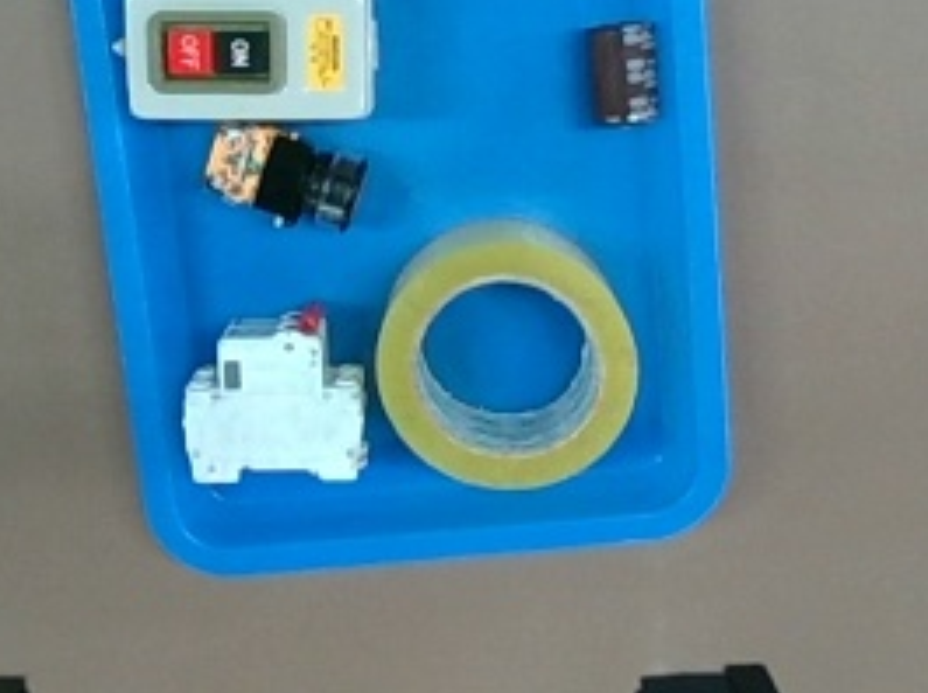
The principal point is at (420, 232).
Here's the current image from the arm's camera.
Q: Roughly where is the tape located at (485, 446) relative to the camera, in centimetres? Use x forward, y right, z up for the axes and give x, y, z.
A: (59.5, 2.8, -9.4)
